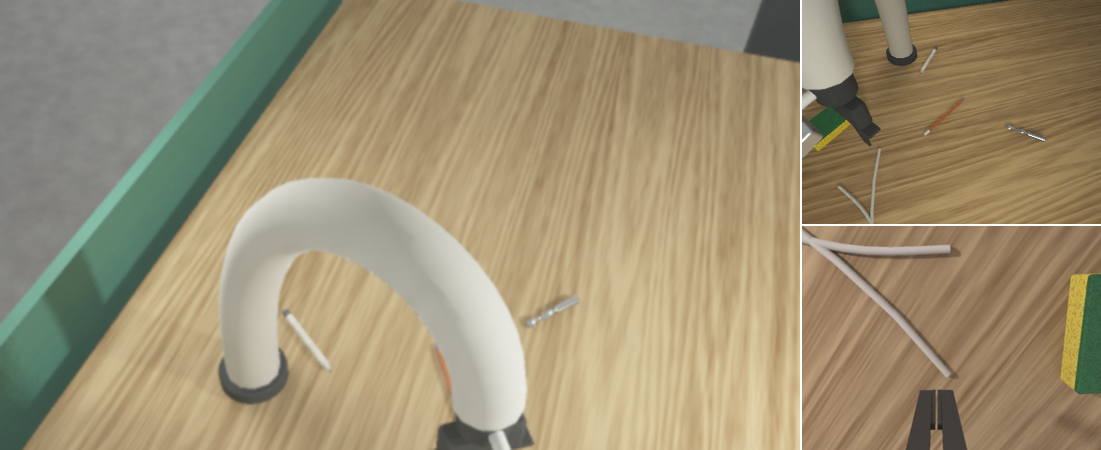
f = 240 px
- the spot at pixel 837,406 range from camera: 21 cm.
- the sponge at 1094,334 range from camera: 18 cm.
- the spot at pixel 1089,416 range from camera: 23 cm.
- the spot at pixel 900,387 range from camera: 21 cm.
